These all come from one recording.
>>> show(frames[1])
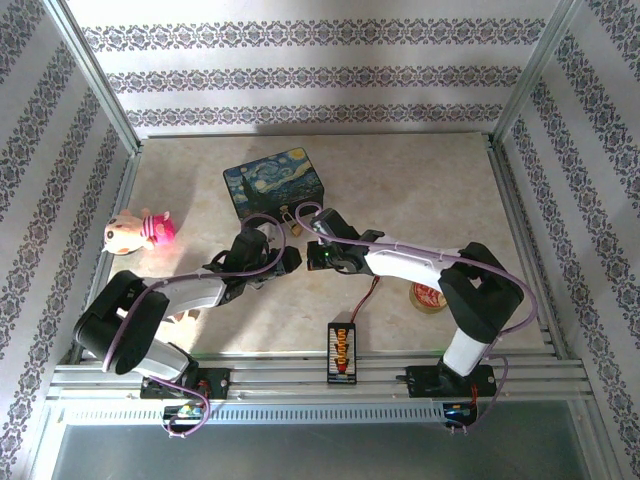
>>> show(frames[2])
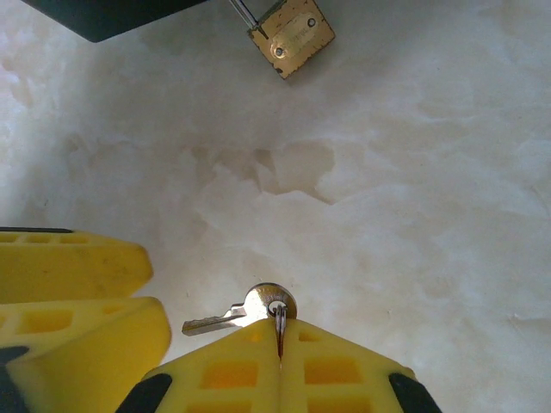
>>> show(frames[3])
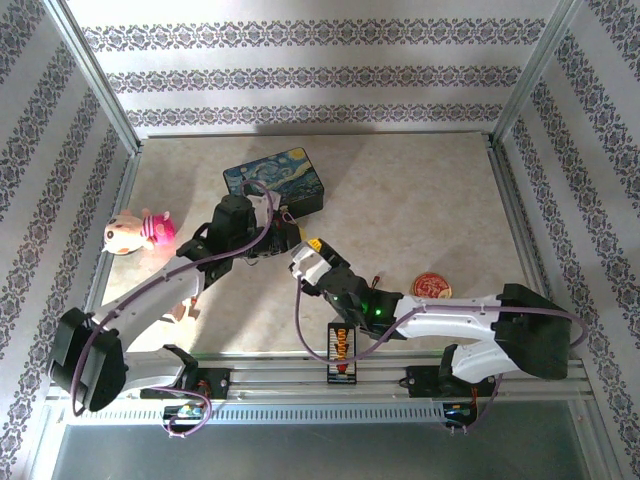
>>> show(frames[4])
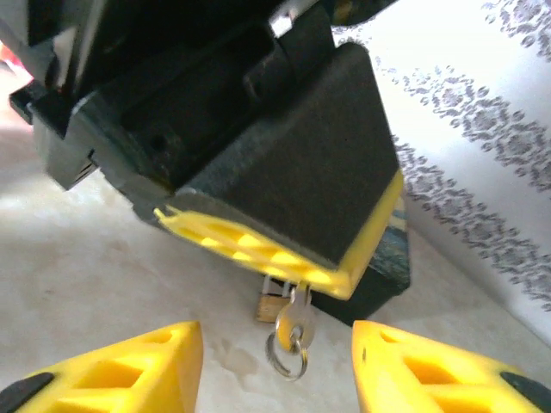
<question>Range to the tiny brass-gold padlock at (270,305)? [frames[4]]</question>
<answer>Around 31.5 cm.</answer>
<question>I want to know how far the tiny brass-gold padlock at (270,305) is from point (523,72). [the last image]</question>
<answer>I'd say 46.8 cm.</answer>
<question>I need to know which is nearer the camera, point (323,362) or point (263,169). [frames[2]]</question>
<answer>Point (323,362) is nearer the lens.</answer>
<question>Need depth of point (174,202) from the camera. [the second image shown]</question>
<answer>Its depth is about 18.1 cm.</answer>
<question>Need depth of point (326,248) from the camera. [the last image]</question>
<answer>7.3 cm or so.</answer>
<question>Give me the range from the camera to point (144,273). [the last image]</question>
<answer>Looks like 30.3 cm.</answer>
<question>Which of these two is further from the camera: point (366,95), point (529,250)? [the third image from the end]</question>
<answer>Point (366,95) is further away.</answer>
